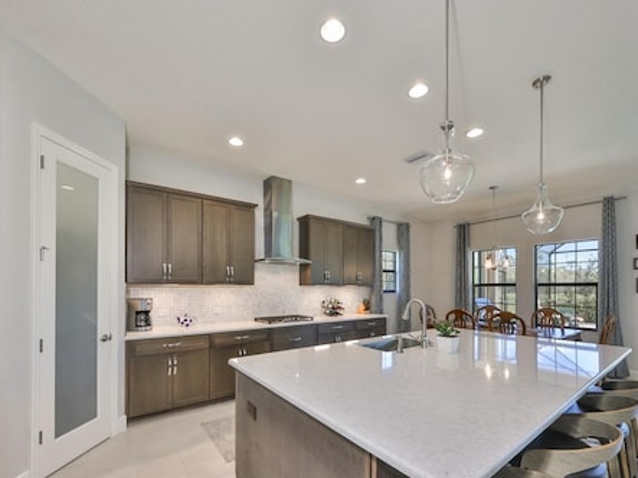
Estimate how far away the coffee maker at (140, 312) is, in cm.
340.2
